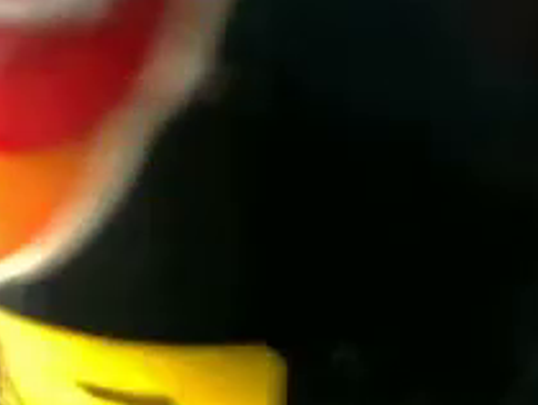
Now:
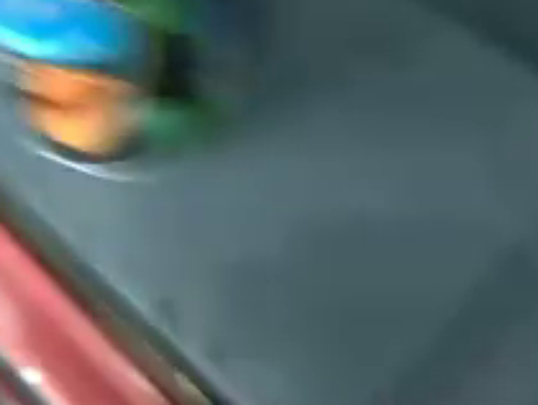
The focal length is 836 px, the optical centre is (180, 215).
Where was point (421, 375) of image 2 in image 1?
out of view
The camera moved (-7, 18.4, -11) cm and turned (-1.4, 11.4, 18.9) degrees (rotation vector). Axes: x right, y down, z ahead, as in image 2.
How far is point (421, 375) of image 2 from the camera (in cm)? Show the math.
Same point in image 1: out of view, so can't triangulate
Estimated depth ≈ 19.6 cm
